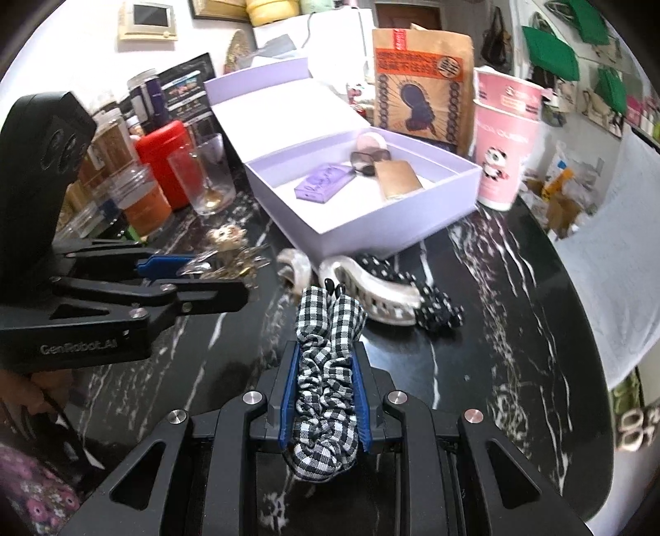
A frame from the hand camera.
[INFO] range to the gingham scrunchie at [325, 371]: 10.1 cm.
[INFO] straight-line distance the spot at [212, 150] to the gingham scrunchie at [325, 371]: 31.9 cm.
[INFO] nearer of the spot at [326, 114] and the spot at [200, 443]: The spot at [200, 443].
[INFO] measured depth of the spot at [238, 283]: 13.0 cm.
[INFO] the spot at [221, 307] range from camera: 12.6 cm.
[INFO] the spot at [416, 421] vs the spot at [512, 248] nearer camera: The spot at [416, 421].
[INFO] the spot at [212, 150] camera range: 28.4 cm.
